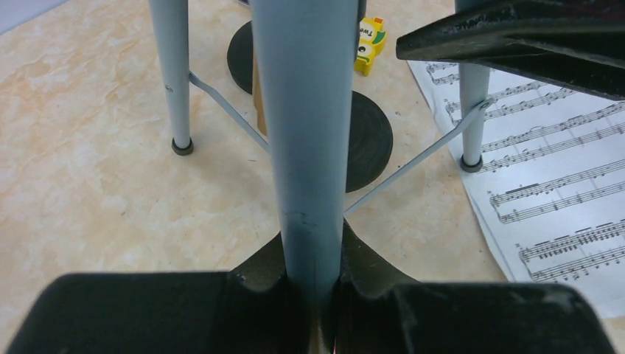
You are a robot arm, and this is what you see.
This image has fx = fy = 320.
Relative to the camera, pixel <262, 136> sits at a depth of 32cm.
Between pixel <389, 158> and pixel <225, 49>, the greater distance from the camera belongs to pixel <225, 49>.
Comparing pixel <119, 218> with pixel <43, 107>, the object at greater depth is pixel <43, 107>.
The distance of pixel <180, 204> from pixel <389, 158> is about 20cm.
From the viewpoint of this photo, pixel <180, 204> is 30cm away.
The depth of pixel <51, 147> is 32cm.
